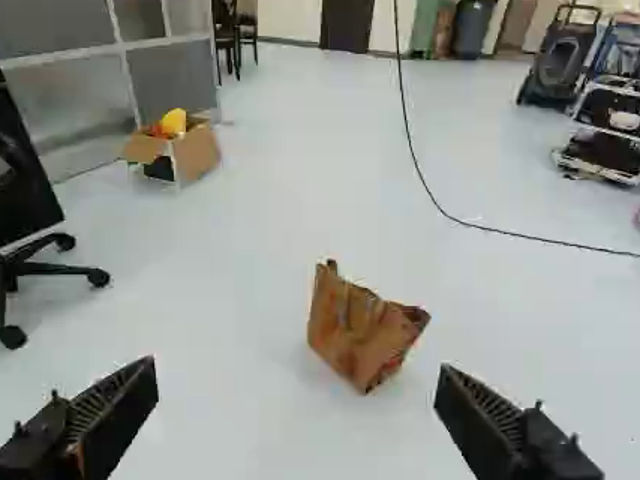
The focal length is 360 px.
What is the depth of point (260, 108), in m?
3.569
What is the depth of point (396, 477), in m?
0.933
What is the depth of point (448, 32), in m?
6.323
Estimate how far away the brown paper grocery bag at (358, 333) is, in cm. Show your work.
True size ≈ 32.7 cm
Edge pixels: (310, 307), (404, 358)
Size in pixels = √((404 − 310)² + (358 − 307)²) = 107 px
Depth = focal length × true size ÷ size in pixels = 360 × 32.7 ÷ 107 = 110.0 cm
